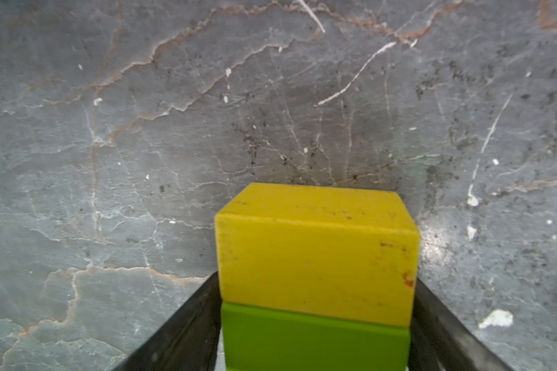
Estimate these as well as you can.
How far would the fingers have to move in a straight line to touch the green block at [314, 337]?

2.5 centimeters

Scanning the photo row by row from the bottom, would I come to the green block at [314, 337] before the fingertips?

yes

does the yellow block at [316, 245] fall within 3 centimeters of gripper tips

no

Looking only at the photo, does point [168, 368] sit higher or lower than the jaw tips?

lower

